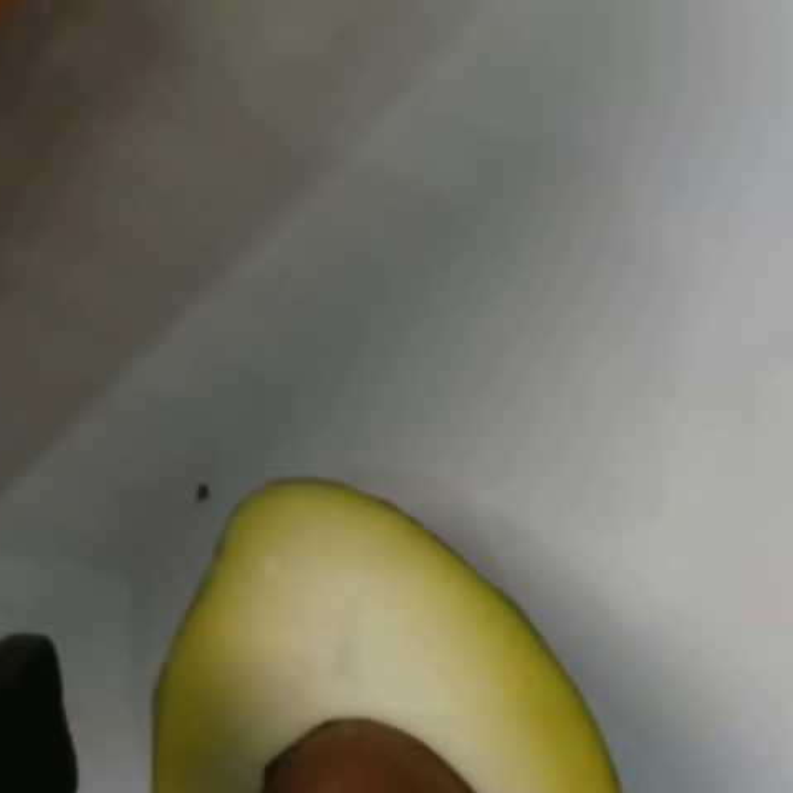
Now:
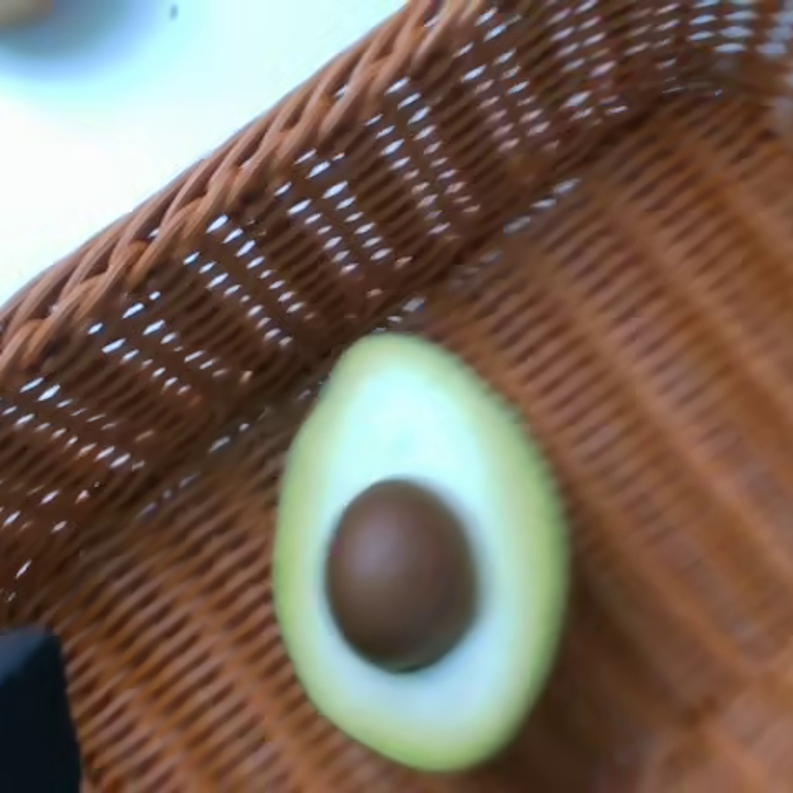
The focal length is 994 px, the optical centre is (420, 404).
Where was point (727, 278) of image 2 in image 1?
out of view
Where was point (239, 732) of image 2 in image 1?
out of view
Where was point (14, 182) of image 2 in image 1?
out of view
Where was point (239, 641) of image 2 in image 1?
out of view
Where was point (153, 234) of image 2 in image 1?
out of view
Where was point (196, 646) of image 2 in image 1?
out of view
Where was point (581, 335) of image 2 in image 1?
out of view
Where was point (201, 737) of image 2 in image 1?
out of view
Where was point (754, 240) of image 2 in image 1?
out of view
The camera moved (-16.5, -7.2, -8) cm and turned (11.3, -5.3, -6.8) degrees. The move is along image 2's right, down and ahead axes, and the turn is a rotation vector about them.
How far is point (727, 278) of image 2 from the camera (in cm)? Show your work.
Match in image 1: out of view, so can't triangulate
Depth by eye ≈ 24.2 cm
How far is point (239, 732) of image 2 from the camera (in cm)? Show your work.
Match in image 1: out of view, so can't triangulate
Depth by eye ≈ 23.9 cm
